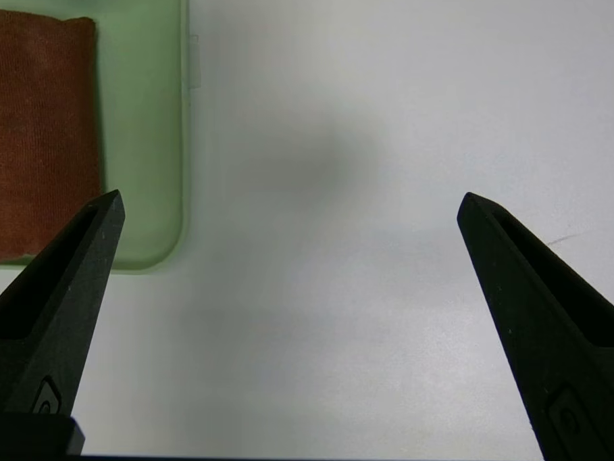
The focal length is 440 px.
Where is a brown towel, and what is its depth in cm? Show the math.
Pixel: (15, 57)
Edges: (14, 11), (21, 255)
Apparent size = sqrt((21 - 14)**2 + (255 - 11)**2) = 244 px
Real size ~ 13.2 cm
Distance = focal length * real size / apparent size = 440 * 13.2 / 244 = 23.8 cm
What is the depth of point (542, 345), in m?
0.085
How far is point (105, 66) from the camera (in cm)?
27.1
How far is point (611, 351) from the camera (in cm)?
7.4
